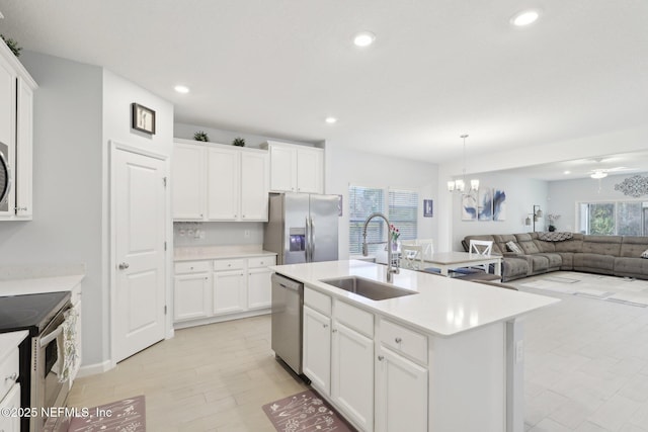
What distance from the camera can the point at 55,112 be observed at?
2.55m

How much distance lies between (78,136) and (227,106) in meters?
1.52

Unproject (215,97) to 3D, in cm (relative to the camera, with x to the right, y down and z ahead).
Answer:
(-119, -130, 337)

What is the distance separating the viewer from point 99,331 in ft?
8.91

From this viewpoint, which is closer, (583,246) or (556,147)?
(556,147)

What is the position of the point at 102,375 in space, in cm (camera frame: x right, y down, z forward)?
(-191, 138, 266)

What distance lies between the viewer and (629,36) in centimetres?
218

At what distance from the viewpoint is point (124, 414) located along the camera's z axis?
2.13m

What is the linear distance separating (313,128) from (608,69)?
3.21 meters

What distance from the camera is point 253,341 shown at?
11.3ft

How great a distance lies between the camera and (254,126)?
441 cm

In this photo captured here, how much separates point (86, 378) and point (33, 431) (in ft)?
4.94

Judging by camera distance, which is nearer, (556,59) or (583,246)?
(556,59)

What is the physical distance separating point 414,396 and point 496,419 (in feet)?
2.00

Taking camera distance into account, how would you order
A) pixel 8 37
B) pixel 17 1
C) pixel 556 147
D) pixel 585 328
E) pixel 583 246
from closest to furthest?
1. pixel 17 1
2. pixel 8 37
3. pixel 585 328
4. pixel 556 147
5. pixel 583 246

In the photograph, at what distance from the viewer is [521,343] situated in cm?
175

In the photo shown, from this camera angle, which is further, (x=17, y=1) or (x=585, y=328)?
(x=585, y=328)

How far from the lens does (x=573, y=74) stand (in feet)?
8.99

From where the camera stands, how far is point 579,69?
2.65m

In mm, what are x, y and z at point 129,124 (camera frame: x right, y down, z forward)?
(-1881, -880, 2967)

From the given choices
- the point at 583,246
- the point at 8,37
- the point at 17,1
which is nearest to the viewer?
the point at 17,1

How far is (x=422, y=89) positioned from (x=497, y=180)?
239 inches

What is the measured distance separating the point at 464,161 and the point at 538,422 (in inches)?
213
